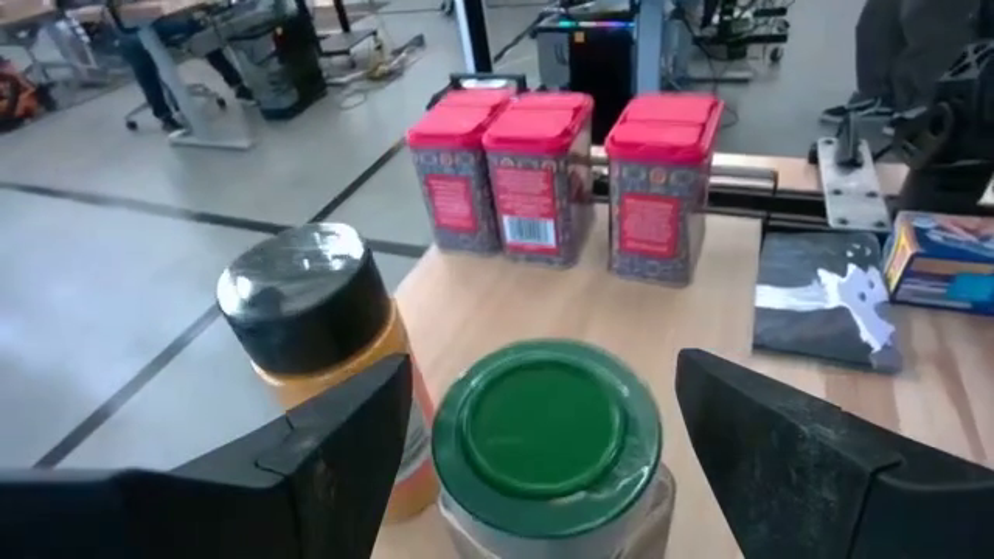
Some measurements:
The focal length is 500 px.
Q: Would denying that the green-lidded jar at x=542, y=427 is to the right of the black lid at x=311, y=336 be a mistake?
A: Yes.
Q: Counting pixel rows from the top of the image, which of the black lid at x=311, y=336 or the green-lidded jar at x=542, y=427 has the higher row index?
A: The green-lidded jar.
